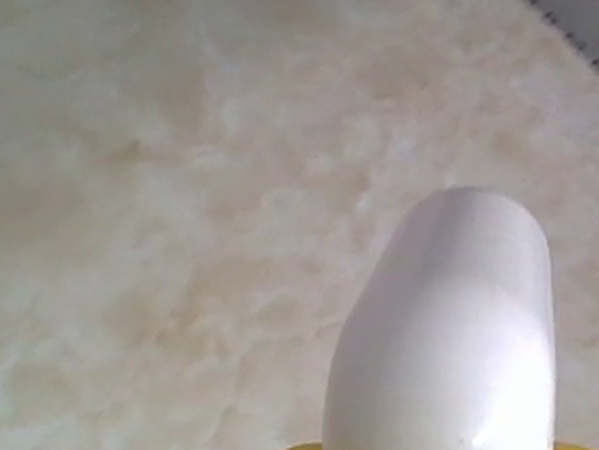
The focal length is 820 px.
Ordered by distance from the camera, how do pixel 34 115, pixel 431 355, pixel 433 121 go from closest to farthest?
1. pixel 431 355
2. pixel 34 115
3. pixel 433 121

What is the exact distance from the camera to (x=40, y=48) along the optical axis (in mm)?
387

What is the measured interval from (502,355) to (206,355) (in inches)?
10.67

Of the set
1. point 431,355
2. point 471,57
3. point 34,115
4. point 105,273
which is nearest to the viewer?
point 431,355

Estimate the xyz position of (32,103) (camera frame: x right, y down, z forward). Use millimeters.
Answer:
(-112, -52, 368)

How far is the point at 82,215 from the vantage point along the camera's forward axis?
347 mm

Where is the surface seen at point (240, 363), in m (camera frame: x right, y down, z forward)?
(-0.023, 0.055, 0.338)

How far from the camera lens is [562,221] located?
1.584 feet

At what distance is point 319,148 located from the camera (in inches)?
16.85

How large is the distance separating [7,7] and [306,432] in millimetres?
235

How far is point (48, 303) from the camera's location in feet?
1.048

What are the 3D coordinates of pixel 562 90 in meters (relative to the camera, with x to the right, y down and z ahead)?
(0.191, -0.098, 0.573)

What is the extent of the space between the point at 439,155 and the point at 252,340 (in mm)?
181

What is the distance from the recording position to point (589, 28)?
2.222ft

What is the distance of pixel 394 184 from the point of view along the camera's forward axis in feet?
1.434

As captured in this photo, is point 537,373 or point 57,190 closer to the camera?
point 537,373

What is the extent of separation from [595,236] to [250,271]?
9.42 inches

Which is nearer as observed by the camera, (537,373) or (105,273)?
(537,373)

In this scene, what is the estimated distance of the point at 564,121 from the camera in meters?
0.550

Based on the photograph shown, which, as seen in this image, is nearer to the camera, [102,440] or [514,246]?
[514,246]

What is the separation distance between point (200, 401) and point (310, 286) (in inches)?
3.08

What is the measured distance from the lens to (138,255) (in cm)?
34.7

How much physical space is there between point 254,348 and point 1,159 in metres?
0.126
